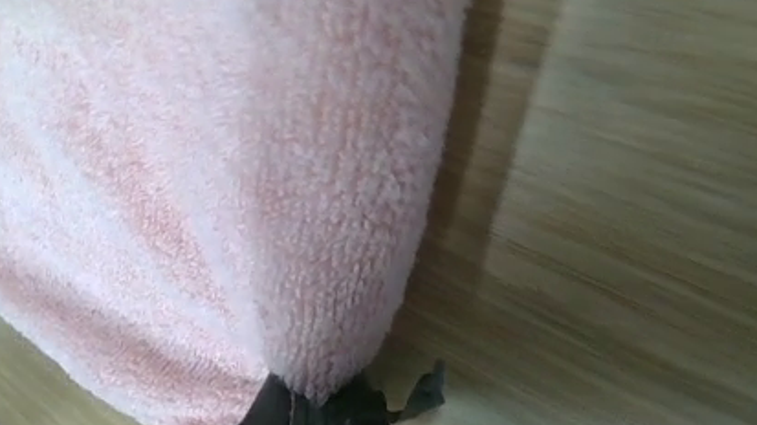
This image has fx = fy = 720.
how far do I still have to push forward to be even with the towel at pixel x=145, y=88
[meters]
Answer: approx. 0.037 m
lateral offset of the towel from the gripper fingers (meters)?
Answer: 0.034 m to the left
